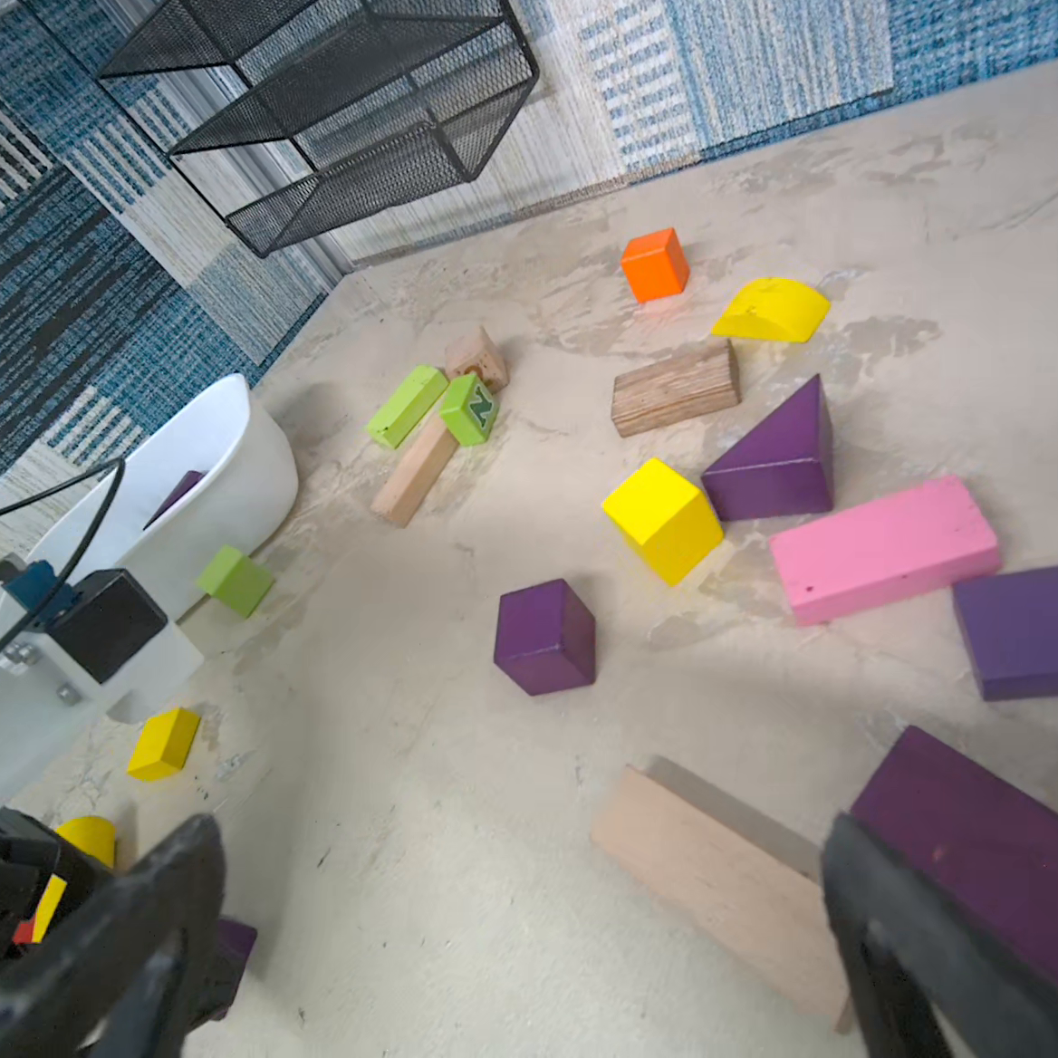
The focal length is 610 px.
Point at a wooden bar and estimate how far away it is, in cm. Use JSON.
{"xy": [711, 876], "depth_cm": 16.8}
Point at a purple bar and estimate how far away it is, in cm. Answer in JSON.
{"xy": [1029, 876], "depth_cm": 13.6}
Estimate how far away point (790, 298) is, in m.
0.289
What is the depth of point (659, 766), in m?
0.208
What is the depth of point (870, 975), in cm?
8.4
